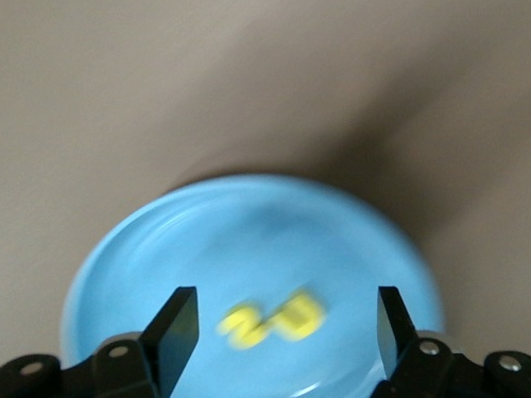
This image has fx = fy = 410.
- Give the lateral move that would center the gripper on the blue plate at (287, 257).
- Left: 0.004 m
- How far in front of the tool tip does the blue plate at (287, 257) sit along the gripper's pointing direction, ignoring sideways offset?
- ~0.059 m
